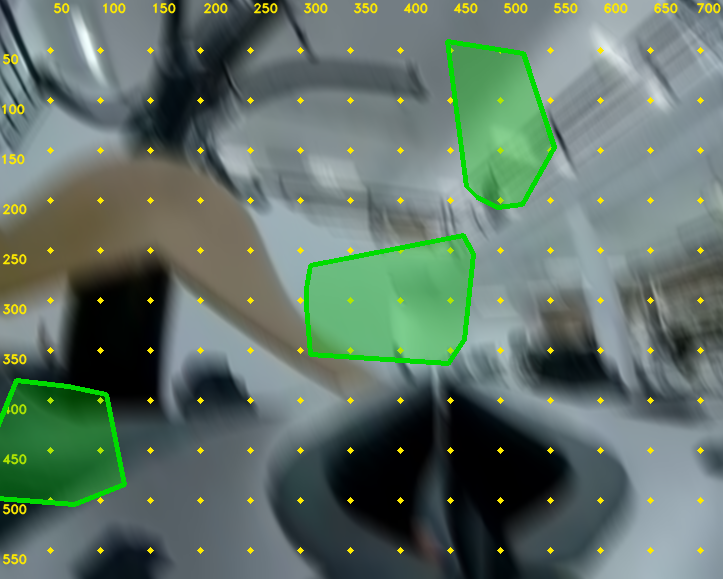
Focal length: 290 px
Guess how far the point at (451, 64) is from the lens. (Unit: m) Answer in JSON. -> {"answer_m": 3.62}
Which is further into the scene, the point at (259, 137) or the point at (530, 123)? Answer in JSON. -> {"answer": "point at (259, 137)"}
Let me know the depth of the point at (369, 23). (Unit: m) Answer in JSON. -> {"answer_m": 3.27}
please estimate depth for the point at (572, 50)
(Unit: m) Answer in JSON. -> {"answer_m": 2.63}
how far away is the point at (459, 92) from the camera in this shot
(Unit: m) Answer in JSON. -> {"answer_m": 4.11}
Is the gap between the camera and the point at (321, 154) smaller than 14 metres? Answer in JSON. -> {"answer": true}
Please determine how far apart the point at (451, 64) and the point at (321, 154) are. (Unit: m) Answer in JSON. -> {"answer_m": 3.41}
